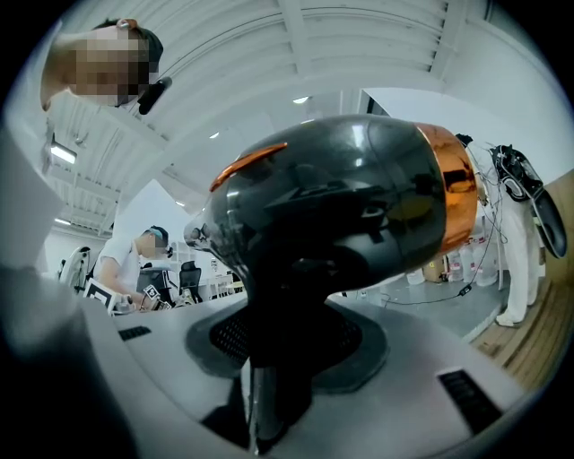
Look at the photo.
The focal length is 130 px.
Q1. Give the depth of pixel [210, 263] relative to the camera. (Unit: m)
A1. 4.532 metres

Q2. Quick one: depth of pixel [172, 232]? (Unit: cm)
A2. 317.8 centimetres

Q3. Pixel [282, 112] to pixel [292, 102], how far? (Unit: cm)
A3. 45.9 centimetres

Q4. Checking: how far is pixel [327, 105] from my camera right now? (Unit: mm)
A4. 3580 millimetres

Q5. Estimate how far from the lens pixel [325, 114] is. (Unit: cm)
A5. 394.8 centimetres

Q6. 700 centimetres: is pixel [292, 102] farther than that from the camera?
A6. no

